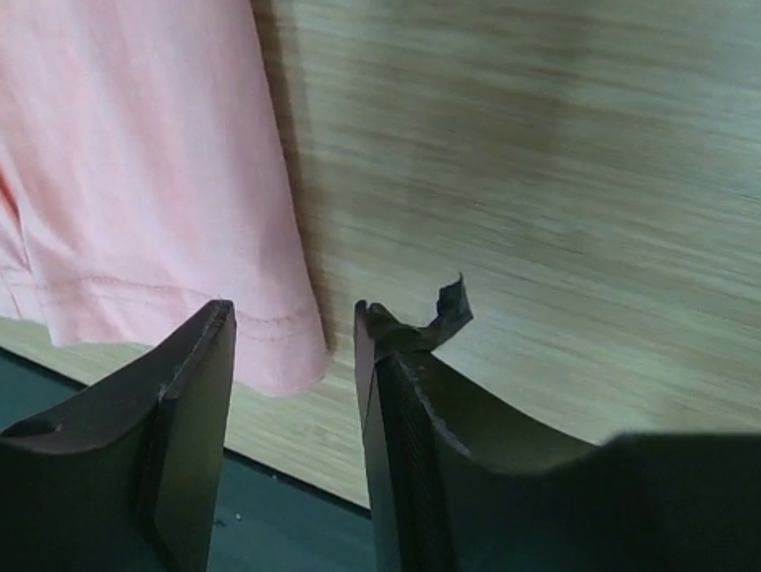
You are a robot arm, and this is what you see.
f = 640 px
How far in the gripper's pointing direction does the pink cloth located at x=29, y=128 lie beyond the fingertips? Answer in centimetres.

7.0

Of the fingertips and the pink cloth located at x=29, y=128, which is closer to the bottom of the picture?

the fingertips

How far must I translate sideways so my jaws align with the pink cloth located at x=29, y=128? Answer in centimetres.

8.3 left

